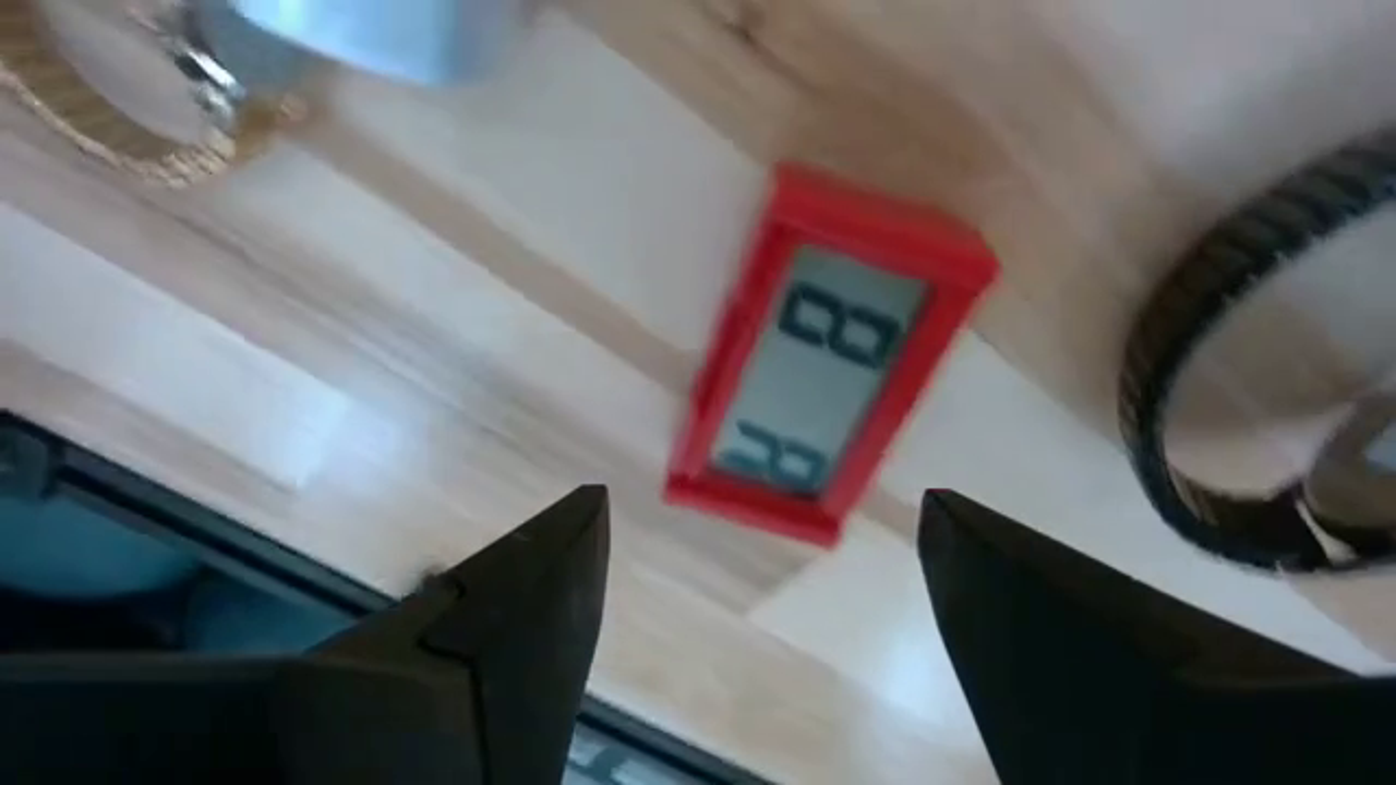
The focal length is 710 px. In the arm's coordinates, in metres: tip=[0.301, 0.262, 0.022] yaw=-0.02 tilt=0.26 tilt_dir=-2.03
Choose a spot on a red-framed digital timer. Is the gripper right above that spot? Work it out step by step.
Red-framed digital timer: at (825, 356)
Going straight down, the gripper lands at: (770, 442)
Gap right in the image ≈ 0.008 m
Gap up in the image ≈ 0.017 m
Image right, in the arm's axes = (cos(yaw), sin(yaw)) = (cos(-0.02), sin(-0.02)) = (1.000, -0.020)
Image up, in the arm's axes = (-sin(yaw), cos(yaw)) = (0.020, 1.000)
Move = gap right × image right + gap up × image up = 0.008 × (1.000, -0.020) + 0.017 × (0.020, 1.000) = (0.008, 0.017) m
New position = tip + move = (0.301, 0.262) + (0.008, 0.017) = (0.309, 0.279) m
Length of the move = √(0.008² + 0.017²) = 0.019 m
Lined up (within 0.02 m)? 0.019 < 0.02, so yes
